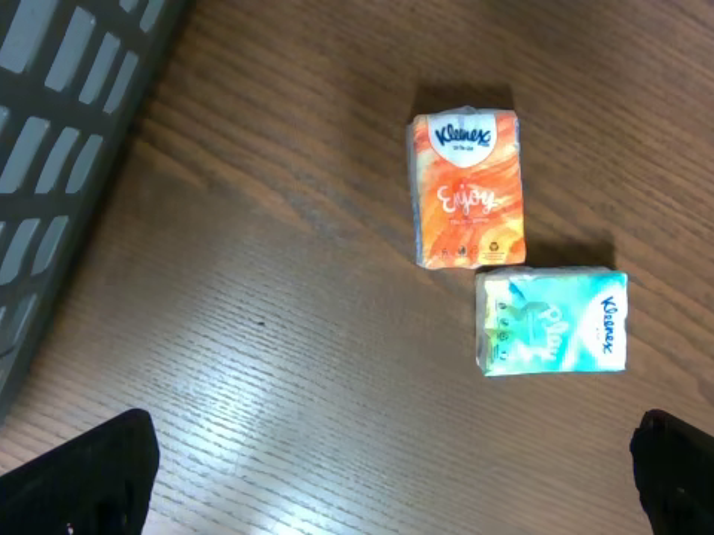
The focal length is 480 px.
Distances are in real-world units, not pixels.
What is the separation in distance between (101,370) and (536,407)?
23.8cm

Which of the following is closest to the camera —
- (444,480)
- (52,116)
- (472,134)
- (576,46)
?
(52,116)

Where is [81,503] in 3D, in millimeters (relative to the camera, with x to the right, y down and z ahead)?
(-43, 37, 78)

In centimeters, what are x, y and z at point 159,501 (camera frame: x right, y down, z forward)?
(-10.7, 12.9, 27.0)

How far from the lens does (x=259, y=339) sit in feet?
0.86

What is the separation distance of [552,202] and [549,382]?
102mm

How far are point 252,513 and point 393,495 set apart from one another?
0.260 feet

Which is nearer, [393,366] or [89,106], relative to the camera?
[89,106]

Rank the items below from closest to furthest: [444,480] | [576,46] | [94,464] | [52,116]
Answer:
[94,464] → [52,116] → [576,46] → [444,480]

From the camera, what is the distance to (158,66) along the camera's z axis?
0.817 feet

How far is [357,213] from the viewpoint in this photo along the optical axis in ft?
0.84

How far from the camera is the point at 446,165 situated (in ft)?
0.74

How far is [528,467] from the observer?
0.891 feet

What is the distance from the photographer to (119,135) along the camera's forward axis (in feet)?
0.79

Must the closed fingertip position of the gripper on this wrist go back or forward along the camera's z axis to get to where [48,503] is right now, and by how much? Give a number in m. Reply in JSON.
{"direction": "back", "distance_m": 0.024}

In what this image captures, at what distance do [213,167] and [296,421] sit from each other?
0.14 m

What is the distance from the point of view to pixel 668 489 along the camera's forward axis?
79 mm

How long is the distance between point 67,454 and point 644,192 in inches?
11.11

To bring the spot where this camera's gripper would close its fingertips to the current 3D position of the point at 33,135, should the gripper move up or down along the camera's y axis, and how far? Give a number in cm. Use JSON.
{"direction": "up", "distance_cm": 7.7}

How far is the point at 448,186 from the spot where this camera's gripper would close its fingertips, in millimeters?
155

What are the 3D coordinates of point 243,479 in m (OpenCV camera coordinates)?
(-0.062, 0.117, 0.270)

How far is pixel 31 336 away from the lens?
250mm

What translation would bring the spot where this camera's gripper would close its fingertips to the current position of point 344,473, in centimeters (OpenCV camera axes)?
(-1.2, 8.1, 17.5)

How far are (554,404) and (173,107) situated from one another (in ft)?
0.86

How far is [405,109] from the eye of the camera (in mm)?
252

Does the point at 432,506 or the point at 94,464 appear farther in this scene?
the point at 432,506

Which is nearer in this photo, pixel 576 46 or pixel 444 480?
pixel 576 46
